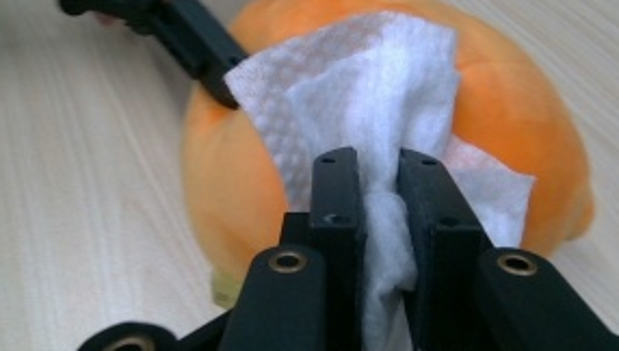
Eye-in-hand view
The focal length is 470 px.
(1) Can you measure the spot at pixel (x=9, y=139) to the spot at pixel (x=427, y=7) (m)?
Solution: 0.216 m
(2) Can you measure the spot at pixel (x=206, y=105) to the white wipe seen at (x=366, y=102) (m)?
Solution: 0.070 m
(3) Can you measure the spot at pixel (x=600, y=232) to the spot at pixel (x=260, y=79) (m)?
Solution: 0.169 m
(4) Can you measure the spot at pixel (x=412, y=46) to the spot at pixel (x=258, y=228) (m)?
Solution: 0.058 m
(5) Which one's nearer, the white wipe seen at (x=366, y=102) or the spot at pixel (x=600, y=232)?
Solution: the white wipe seen at (x=366, y=102)
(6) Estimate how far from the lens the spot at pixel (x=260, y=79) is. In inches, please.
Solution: 4.4 in
